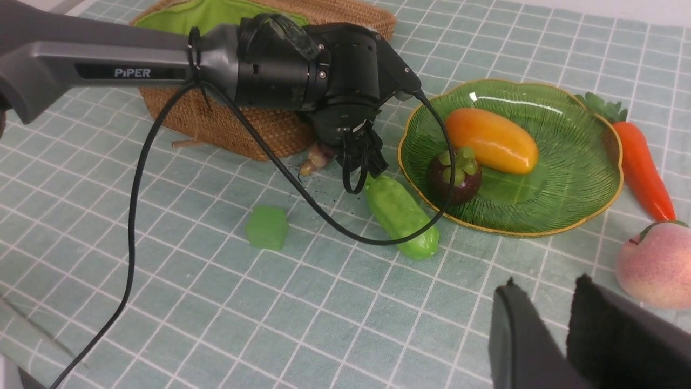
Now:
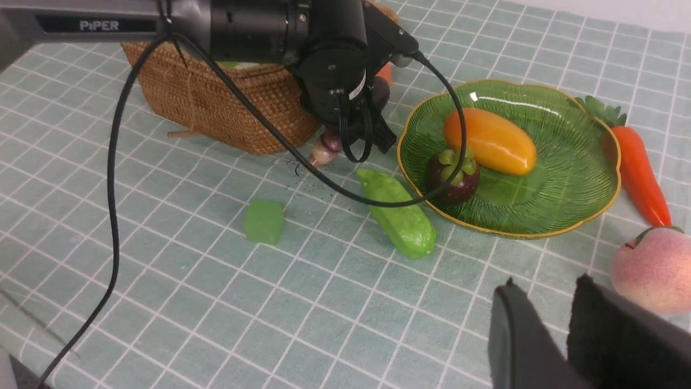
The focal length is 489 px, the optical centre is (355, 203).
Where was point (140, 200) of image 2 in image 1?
[144, 209]
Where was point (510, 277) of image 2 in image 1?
[511, 277]
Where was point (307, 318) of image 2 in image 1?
[313, 323]
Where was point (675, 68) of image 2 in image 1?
[675, 62]
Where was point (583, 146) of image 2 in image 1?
[585, 143]
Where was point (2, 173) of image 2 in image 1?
[7, 186]
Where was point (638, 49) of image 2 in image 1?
[637, 44]
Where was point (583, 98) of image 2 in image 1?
[583, 95]
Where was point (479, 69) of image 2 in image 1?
[478, 69]
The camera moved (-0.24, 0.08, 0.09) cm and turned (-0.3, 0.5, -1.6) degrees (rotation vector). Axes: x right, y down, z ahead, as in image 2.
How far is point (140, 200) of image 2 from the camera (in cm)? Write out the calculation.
In image 1: (144, 209)
Lens distortion: small
Without the rotation = (144, 209) rotated by (0.3, -0.5, 1.6) degrees = (139, 200)
Disparity in x = 139 − 140 = -1 px, too small to triangulate
Depth by eye ≈ 61.3 cm
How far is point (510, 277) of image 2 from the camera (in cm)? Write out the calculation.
In image 1: (511, 277)
Lens distortion: small
Without the rotation = (511, 277) rotated by (0.3, -0.5, 1.6) degrees = (504, 278)
Disparity in x = 504 − 510 = -6 px, too small to triangulate
Depth by eye ≈ 51.0 cm
